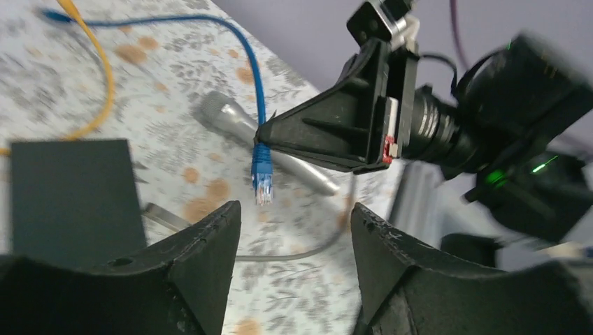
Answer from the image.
Query: Does the spot at pixel [198, 280] appear deeper in the image than the spot at pixel [199, 192]?
Result: No
Query: How far away from the viewer does the spot at pixel [301, 177] sit? A rough figure will do.
Result: 0.46 meters
Query: How far is it from the spot at pixel [199, 192] over to the spot at pixel [399, 107]? A rough figure will do.
Result: 0.26 meters
Query: Taking the spot at pixel [217, 259] as the reference, how far behind it is the spot at pixel [399, 107] in depth? A rough figure will do.
Result: 0.11 meters
Query: The spot at pixel [492, 241] is how far from the camera? A rough figure will do.
Result: 0.35 meters
Query: How far from the spot at pixel [198, 280] is the spot at pixel [131, 130]? A rough figure will do.
Result: 0.35 meters
Query: What's the distance to the spot at pixel [131, 130] from the camera position? A rough figure will do.
Result: 0.37 meters
